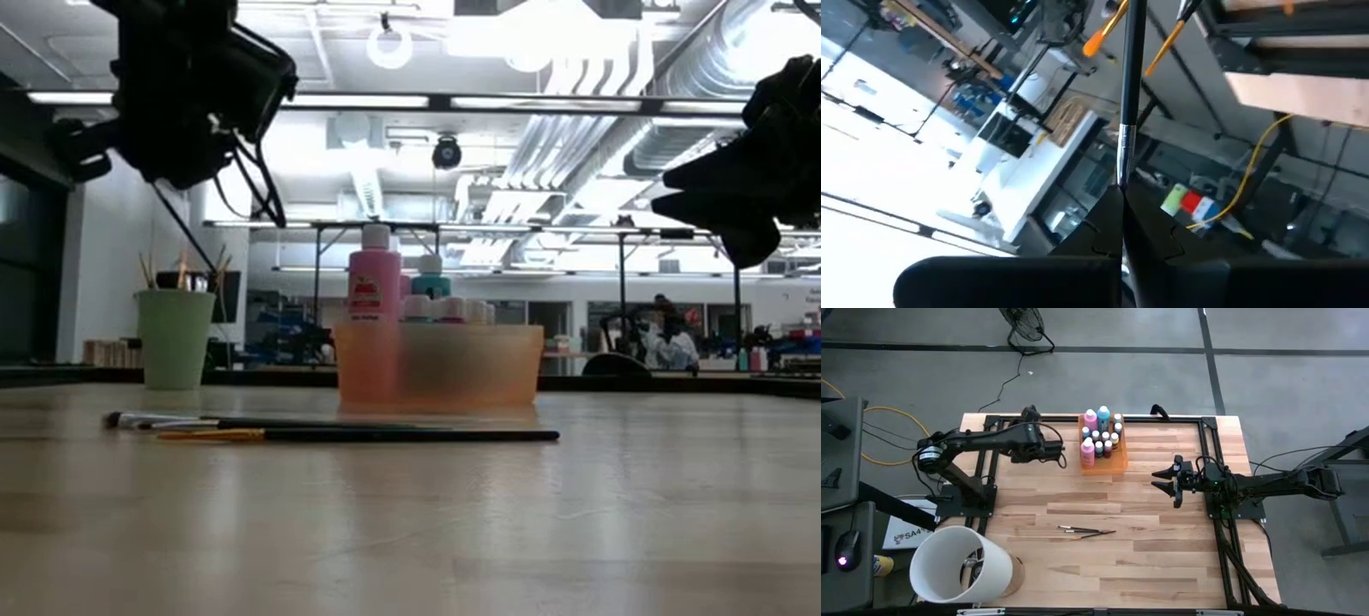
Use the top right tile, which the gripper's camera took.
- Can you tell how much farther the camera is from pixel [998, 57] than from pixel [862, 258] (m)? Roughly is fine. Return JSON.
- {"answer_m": 0.7}
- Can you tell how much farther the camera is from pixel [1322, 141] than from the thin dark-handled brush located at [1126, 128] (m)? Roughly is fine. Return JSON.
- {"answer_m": 1.7}
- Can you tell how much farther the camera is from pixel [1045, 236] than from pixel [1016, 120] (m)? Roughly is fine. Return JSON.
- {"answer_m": 2.0}
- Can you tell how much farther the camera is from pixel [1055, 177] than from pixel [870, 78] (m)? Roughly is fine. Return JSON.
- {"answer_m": 2.4}
